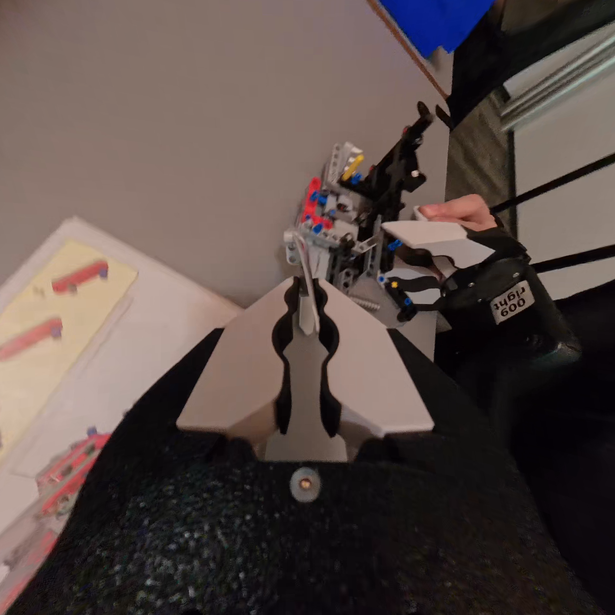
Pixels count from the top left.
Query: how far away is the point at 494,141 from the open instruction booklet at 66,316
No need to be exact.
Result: 149 inches
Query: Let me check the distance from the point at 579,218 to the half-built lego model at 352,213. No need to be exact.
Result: 117 inches
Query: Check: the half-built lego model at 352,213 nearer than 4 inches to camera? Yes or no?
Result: no
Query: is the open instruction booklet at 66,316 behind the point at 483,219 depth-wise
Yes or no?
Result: no
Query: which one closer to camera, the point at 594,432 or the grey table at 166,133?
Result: the grey table at 166,133
